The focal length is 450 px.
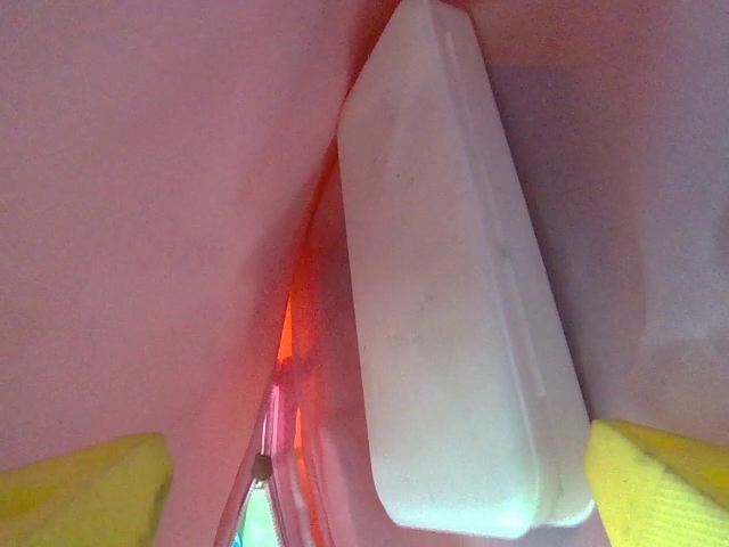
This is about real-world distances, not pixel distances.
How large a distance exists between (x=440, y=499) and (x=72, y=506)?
0.289 feet

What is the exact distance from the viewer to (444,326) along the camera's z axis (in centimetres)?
12.5

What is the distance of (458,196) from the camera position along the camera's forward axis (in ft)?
0.412

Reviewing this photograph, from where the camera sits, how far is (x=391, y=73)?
0.539 ft

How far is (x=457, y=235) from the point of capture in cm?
12.4

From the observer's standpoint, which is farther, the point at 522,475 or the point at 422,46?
the point at 422,46

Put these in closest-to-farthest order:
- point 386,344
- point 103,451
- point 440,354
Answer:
point 103,451
point 440,354
point 386,344

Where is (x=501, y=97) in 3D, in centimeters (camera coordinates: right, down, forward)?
(4.5, -5.9, 14.7)

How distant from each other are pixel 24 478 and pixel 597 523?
127 millimetres

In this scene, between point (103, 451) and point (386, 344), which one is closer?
point (103, 451)

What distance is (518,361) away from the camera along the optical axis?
107 mm

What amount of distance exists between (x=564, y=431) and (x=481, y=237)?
0.169 ft

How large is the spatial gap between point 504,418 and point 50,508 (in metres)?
0.088

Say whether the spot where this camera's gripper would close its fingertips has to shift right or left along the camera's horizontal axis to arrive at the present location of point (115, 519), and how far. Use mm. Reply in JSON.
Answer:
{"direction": "left", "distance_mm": 45}

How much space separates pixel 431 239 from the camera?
13.4 centimetres

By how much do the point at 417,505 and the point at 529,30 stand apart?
0.148 m

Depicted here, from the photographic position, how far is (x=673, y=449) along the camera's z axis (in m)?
0.075

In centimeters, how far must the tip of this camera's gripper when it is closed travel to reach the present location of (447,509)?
4.1

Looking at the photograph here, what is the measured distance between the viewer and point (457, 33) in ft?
0.477

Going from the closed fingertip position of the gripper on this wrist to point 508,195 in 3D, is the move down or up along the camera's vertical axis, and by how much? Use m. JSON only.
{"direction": "up", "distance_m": 0.059}

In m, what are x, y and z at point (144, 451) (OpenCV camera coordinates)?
(-0.043, 0.034, 0.085)

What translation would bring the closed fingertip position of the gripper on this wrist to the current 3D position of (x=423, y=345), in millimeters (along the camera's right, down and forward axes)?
(15, -15, 39)

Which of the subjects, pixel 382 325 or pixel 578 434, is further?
pixel 382 325

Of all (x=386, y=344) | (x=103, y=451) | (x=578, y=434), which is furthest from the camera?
(x=386, y=344)

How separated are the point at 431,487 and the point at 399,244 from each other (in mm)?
74

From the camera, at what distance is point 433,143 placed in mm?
137

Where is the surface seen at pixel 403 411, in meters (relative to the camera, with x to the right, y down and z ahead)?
(0.011, 0.042, 0.136)
